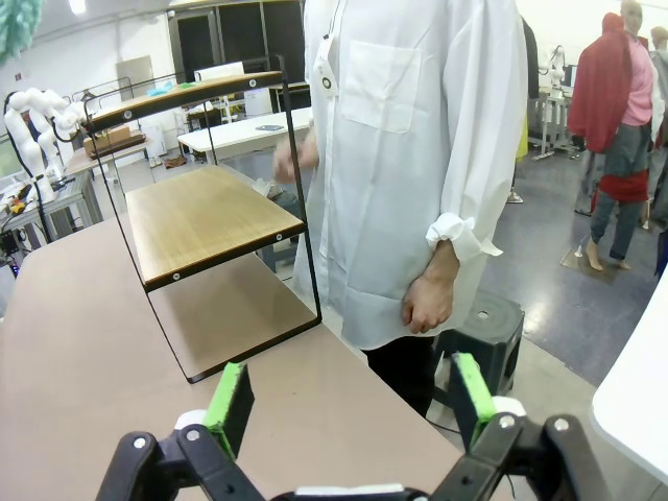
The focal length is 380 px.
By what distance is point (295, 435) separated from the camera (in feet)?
1.25

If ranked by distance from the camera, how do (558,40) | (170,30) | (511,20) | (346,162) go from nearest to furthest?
(511,20) → (346,162) → (558,40) → (170,30)

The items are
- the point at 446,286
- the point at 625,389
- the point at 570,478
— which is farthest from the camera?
the point at 446,286

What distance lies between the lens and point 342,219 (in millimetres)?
660

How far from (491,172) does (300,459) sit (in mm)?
427

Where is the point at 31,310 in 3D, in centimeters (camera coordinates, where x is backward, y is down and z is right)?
(-62.4, 11.0, -66.1)

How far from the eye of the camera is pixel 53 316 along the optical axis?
0.60 m

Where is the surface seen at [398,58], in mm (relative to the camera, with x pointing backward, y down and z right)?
(-489, -293, 92)

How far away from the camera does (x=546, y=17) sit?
3.30 metres

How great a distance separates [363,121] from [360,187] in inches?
4.30

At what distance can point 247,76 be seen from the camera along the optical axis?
34.4 centimetres

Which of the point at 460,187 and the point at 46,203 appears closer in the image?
the point at 460,187

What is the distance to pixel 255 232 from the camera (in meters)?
0.45

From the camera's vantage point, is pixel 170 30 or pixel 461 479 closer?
pixel 461 479

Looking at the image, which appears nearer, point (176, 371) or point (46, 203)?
point (176, 371)

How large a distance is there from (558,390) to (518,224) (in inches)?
59.21

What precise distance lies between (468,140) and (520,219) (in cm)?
240.5

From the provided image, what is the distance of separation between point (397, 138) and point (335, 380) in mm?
356

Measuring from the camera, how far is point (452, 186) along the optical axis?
508mm

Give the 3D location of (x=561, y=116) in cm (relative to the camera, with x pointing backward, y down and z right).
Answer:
(-380.1, -176.5, 278.1)

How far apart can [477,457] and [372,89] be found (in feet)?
1.79

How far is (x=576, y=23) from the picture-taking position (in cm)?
307.2

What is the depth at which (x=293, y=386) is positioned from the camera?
1.452 ft
